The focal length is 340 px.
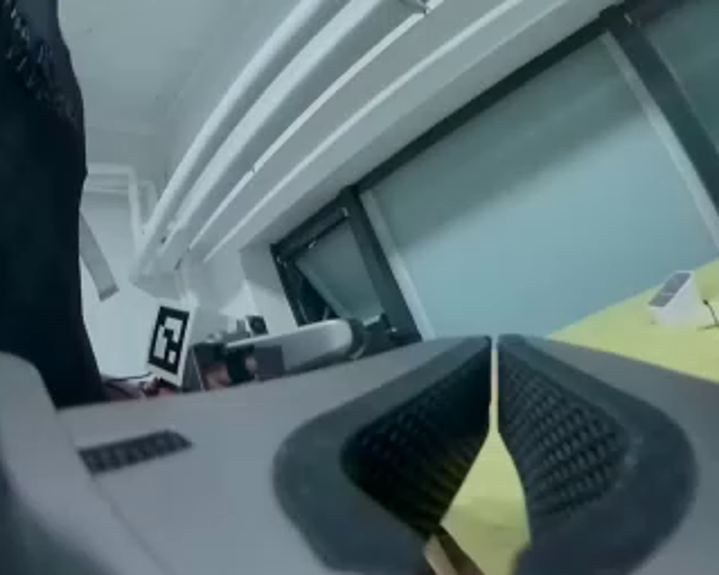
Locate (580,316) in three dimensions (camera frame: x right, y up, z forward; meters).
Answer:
(0.956, -0.191, 1.349)

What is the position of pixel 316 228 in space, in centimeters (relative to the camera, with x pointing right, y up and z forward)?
(-29.1, 37.6, 233.3)

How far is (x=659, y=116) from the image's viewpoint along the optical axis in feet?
2.696

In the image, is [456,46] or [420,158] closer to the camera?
[456,46]

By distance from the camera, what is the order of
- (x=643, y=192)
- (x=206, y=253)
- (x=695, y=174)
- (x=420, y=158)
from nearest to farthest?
(x=695, y=174) < (x=643, y=192) < (x=420, y=158) < (x=206, y=253)

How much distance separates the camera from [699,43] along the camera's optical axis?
64.1cm

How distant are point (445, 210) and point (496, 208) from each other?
0.294 metres

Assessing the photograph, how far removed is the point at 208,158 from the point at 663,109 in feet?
6.623

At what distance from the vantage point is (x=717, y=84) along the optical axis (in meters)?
0.673

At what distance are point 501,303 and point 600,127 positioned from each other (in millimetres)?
967

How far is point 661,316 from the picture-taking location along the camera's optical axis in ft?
1.954

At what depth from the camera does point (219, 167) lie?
5.893ft

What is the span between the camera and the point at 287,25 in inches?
37.31

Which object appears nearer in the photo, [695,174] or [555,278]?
[695,174]

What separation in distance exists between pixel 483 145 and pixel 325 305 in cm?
175.7

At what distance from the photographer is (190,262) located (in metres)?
3.070

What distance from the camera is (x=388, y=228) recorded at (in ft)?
6.496

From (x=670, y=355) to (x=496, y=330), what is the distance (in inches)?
45.76

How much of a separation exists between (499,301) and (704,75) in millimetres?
1444

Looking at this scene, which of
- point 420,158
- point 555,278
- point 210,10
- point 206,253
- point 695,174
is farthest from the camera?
point 206,253

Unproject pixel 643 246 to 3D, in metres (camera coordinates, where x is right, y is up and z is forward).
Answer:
(1.122, 0.087, 1.060)

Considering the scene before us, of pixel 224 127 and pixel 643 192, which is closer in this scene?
pixel 643 192

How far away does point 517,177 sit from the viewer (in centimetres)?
135.6
